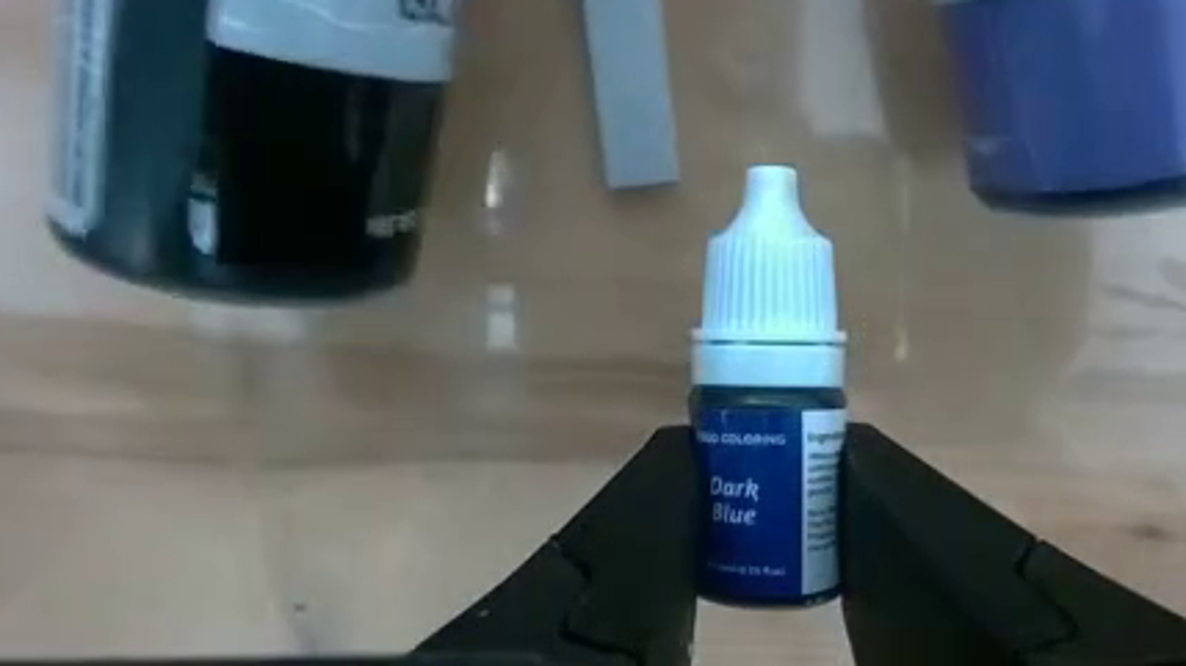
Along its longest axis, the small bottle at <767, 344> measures 4.8 cm.
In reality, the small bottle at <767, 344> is 1.6 cm wide.
